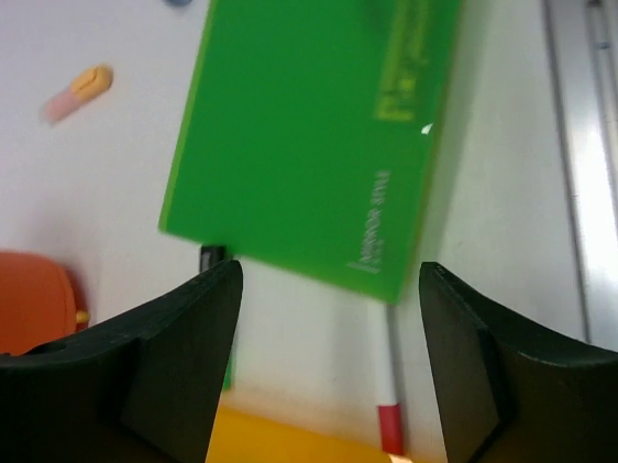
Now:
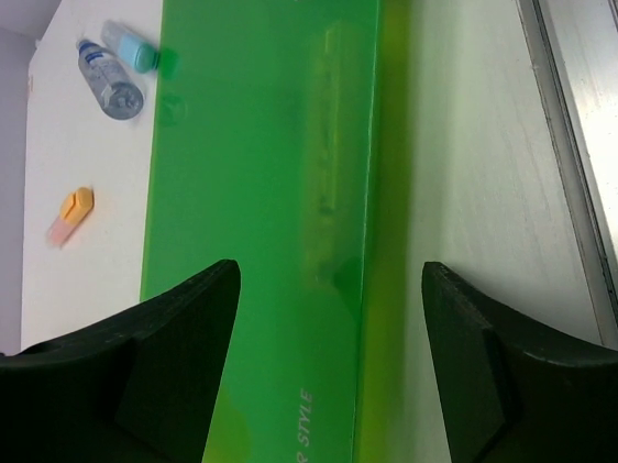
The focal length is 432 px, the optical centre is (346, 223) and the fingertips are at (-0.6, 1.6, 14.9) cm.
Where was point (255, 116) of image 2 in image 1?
[336, 11]
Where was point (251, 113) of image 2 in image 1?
[331, 10]
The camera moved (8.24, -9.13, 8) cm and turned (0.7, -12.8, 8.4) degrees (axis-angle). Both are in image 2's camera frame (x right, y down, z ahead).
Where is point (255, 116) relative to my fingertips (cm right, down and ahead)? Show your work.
Same point in image 1: (336, 11)
Lens distortion: small
Without the rotation = (336, 11) rotated by (-0.7, 12.8, -8.4) degrees = (402, 12)
Disparity in x = 402 − 255 = 147 px
Pixels from centre = 402 − 346 = 56 px
Depth = (focal length × move right − pixels from centre × move ahead) ÷ disparity = (432 × 8.24 − 56 × 8) ÷ 147 = (3559.68 − 448) ÷ 147 = 3111.68 ÷ 147 = 21.2 cm
Right of the camera = (x − centre x) × depth ÷ focal length = (255 − 346) × 21.2 ÷ 432 = -4.5 cm
Down from the camera = (y − centre y) × depth ÷ focal length = (116 − 223) × 21.2 ÷ 432 = -5.3 cm
Offset = (right, down, depth) − fingertips = (-4.5, -5.3, 21.2) − (-0.6, 1.6, 14.9) = (-3.9, -6.9, 6.3) cm
Would closing now pinch that exact spot? no
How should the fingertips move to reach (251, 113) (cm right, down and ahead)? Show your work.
Same point in image 1: (331, 10)
Lens distortion: small
Without the rotation = (331, 10) rotated by (-0.7, 12.8, -8.4) degrees = (397, 12)
Disparity in x = 397 − 251 = 146 px
Pixels from centre = 397 − 346 = 51 px
Depth = (focal length × move right − pixels from centre × move ahead) ÷ disparity = (432 × 8.24 − 51 × 8) ÷ 146 = (3559.68 − 408) ÷ 146 = 3151.68 ÷ 146 = 21.6 cm
Right of the camera = (x − centre x) × depth ÷ focal length = (251 − 346) × 21.6 ÷ 432 = -4.8 cm
Down from the camera = (y − centre y) × depth ÷ focal length = (113 − 223) × 21.6 ÷ 432 = -5.5 cm
Offset = (right, down, depth) − fingertips = (-4.8, -5.5, 21.6) − (-0.6, 1.6, 14.9) = (-4.2, -7.1, 6.7) cm
Would closing now pinch that exact spot? no
